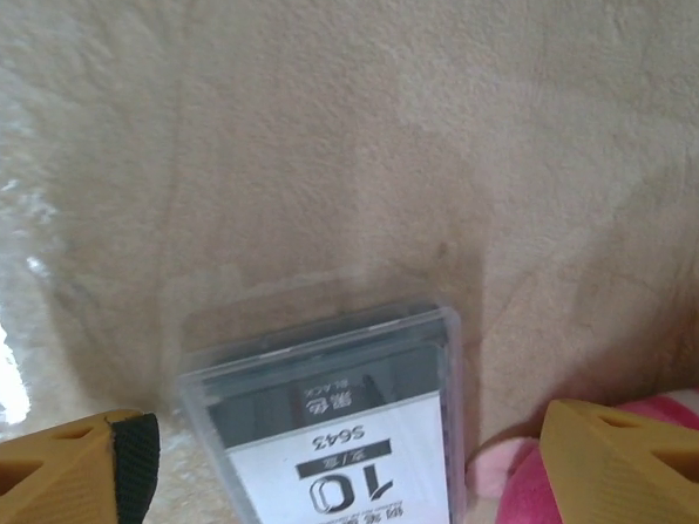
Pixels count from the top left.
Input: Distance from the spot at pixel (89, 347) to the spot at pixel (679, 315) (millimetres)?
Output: Approx. 136 mm.
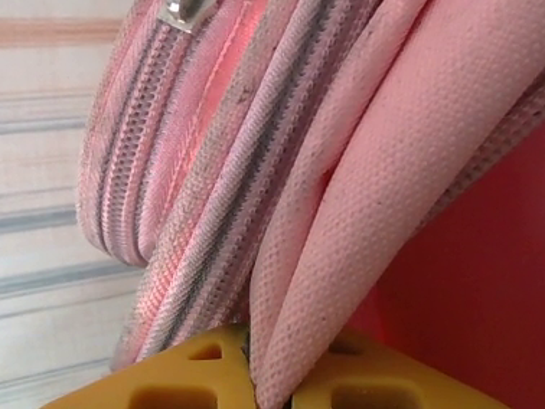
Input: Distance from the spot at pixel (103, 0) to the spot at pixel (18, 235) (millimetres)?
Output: Approx. 307 mm.
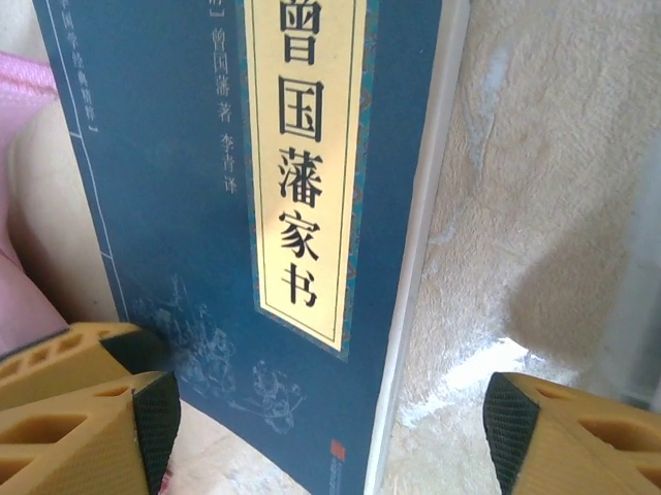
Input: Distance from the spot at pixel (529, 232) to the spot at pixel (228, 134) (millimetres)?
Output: Approx. 83 mm.
